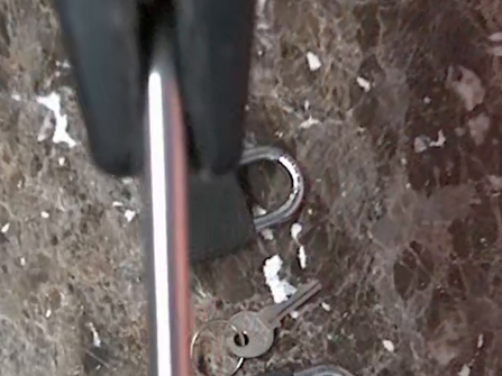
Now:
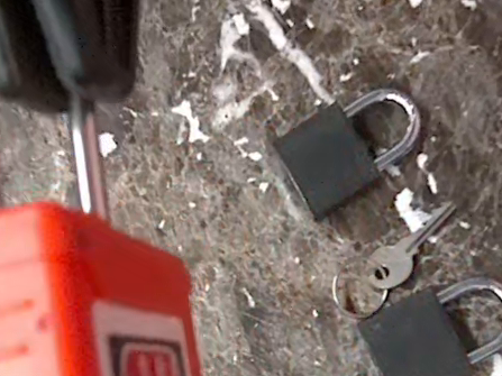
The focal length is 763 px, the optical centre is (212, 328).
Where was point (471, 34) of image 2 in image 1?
[360, 115]
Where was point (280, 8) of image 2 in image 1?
hidden
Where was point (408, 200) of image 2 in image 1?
[276, 268]
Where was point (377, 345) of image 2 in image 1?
out of view
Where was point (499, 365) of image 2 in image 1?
out of view
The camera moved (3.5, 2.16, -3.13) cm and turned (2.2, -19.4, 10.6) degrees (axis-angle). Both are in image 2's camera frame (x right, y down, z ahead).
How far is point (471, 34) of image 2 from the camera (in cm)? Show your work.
Same point in image 1: (360, 115)
Lens distortion: small, but non-square pixels can throw off triangulation
Estimated depth ≈ 28.0 cm
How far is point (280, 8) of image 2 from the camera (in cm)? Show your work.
Same point in image 1: hidden, so can't triangulate
Estimated depth ≈ 30.0 cm
